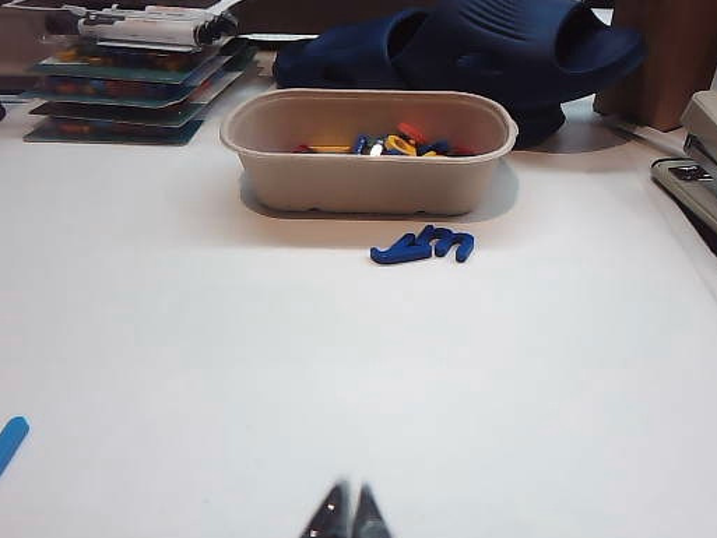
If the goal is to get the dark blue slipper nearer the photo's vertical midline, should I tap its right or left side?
right
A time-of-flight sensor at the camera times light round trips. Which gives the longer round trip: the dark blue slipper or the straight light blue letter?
the dark blue slipper
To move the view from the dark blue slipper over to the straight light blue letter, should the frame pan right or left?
left
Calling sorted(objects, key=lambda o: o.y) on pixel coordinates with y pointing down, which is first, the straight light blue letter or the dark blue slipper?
the dark blue slipper
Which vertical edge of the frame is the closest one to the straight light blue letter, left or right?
left
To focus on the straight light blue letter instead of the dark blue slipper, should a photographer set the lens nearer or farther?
nearer
